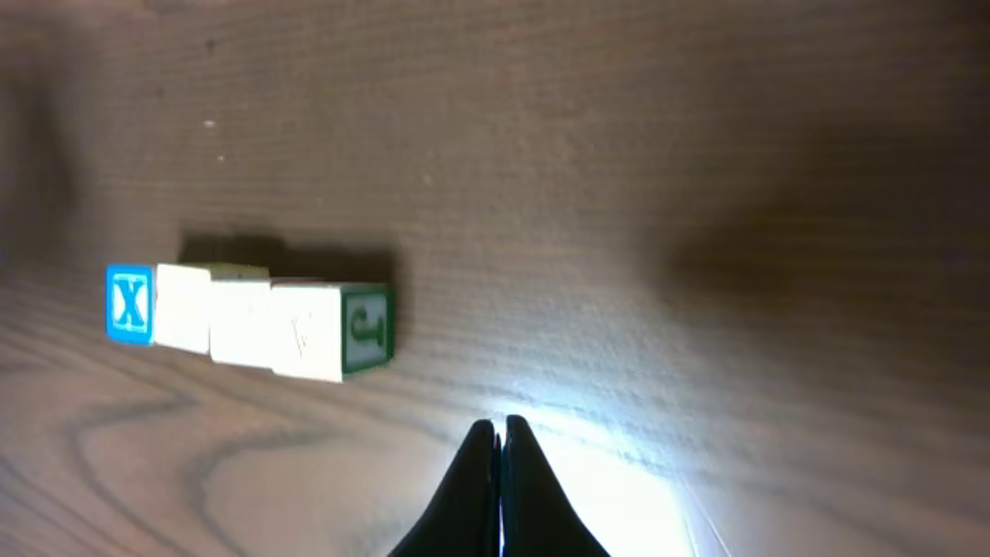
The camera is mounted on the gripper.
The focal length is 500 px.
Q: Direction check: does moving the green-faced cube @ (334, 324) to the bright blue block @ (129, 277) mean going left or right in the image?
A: Left.
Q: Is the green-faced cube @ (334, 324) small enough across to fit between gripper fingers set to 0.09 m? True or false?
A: True.
